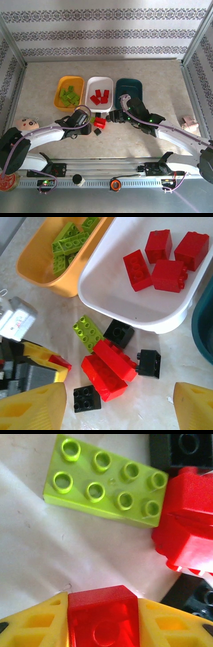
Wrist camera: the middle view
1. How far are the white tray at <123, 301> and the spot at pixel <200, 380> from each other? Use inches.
~6.3 in
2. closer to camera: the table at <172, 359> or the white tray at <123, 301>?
the table
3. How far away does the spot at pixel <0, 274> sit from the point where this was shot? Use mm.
~526 mm
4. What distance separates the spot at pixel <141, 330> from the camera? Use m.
~0.256 m
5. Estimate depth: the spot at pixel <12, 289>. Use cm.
~46.3 cm
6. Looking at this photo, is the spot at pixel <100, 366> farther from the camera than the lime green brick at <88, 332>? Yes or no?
no
